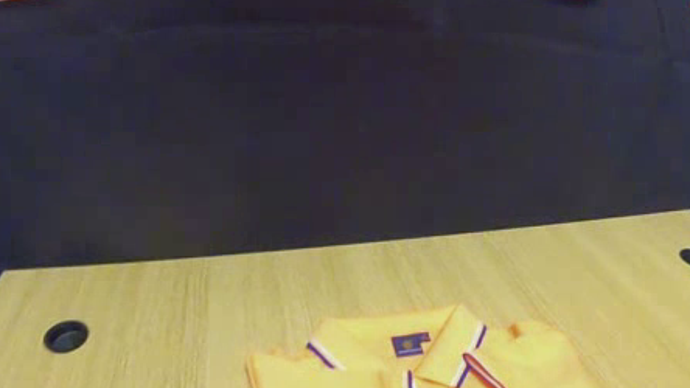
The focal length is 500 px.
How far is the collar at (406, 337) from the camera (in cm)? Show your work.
Real span ≈ 16.1 cm
Edge pixels: (320, 324), (475, 349)
Span in pixels = √((475 − 320)² + (349 − 324)²) = 157 px
Depth = focal length × real span / span in pixels = 500 × 16.1 / 157 = 51.3 cm
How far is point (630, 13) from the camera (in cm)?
50.5
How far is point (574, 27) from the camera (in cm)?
50.8
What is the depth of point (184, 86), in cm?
45.6
